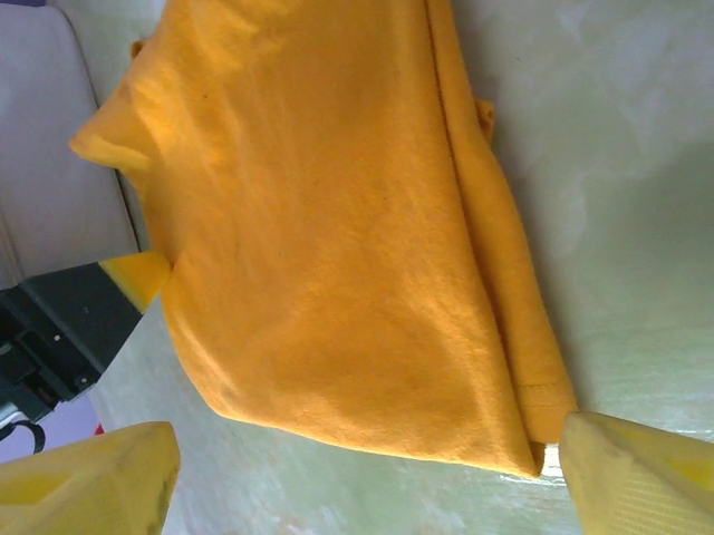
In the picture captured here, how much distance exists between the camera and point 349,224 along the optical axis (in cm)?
15.1

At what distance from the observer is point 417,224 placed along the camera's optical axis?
0.431 ft

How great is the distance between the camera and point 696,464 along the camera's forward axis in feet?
0.230

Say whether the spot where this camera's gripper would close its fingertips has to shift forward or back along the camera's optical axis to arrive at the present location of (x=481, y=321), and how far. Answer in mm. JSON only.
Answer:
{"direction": "forward", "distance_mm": 37}

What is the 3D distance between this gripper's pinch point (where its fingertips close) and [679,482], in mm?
54

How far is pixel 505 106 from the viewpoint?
0.125m

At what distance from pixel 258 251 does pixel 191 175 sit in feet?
0.202

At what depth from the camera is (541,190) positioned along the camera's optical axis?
0.125 m

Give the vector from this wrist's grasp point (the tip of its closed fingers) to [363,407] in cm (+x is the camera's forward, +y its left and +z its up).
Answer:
(7.0, 0.1, -1.6)

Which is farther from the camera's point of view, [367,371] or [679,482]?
[367,371]

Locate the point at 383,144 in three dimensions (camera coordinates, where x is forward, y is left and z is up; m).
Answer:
(0.137, -0.007, 0.039)

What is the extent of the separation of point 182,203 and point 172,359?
0.648 ft

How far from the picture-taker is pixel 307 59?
0.486 feet

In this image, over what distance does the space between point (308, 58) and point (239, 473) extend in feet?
1.046

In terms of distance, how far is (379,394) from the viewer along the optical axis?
15.9 cm

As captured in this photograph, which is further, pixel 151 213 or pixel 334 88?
pixel 151 213

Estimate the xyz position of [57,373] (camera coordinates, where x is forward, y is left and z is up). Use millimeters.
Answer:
(217, 153, -53)

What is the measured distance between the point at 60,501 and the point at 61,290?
0.184m

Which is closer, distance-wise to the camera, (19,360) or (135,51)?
(19,360)

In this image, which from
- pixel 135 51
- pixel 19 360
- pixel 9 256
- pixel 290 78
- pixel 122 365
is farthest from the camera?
pixel 122 365

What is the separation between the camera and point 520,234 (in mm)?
124

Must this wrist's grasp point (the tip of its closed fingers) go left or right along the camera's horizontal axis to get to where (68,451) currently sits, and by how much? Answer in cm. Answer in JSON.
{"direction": "left", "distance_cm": 5.3}

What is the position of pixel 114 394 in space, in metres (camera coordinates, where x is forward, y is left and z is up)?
(0.563, 0.321, -0.165)

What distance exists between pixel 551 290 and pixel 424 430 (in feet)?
0.208

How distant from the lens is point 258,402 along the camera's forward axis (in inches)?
7.97

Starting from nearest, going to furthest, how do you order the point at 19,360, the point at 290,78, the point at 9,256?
the point at 290,78 < the point at 19,360 < the point at 9,256

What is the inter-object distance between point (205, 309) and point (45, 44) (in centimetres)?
22.8
